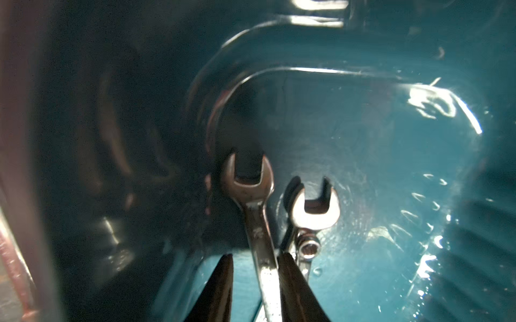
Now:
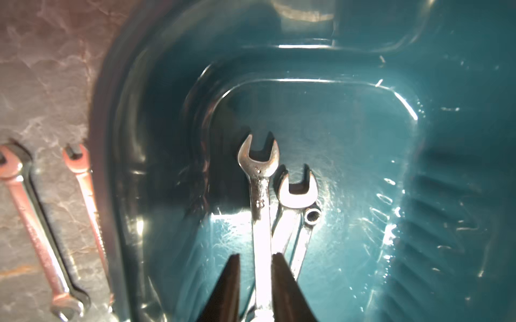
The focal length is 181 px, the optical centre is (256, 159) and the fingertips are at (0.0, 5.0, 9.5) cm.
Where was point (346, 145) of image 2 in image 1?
[383, 157]
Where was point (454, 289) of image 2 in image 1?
out of view
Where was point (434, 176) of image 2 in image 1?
[496, 204]
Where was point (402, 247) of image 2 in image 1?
[441, 285]
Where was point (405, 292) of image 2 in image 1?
out of view
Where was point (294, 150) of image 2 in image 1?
[320, 160]
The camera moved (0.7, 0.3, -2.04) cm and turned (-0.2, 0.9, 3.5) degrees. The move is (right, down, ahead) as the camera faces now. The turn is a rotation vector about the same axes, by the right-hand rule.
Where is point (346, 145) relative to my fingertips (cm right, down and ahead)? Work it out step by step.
Same point in image 1: (383, 157)
Lens distortion: small
With the camera's turn undone = (383, 157) rotated by (0.2, -0.9, -3.5) degrees = (378, 149)
Parallax in x = 378 − 346 = 32 px
Pixels from centre = 378 − 256 = 122 px
Depth = (focal length × move right − pixels from centre × move ahead) / parallax = (181 × 0.7 − 122 × (-2.04)) / 32 = (126.7 − (-248.88)) / 32 = 375.58 / 32 = 11.7 cm
Right of the camera = (x − centre x) × depth / focal length = (346 − 256) × 11.7 / 181 = 5.8 cm
Down from the camera = (y − centre y) × depth / focal length = (145 − 159) × 11.7 / 181 = -0.9 cm
Offset = (right, down, depth) − fingertips = (5.8, -0.9, 11.7) − (0.0, 5.0, 9.5) = (5.8, -5.9, 2.2) cm
Is that point where the fingertips would close? no
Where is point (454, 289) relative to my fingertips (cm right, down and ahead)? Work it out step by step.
Same point in image 1: out of view, so can't triangulate
Depth ≈ 10.2 cm
Right of the camera ≈ 11.2 cm
Down from the camera ≈ 6.9 cm
Offset = (right, down, depth) − fingertips = (11.2, 6.9, 10.2) − (0.0, 5.0, 9.5) = (11.2, 1.9, 0.7) cm
Is that point where the fingertips would close? no
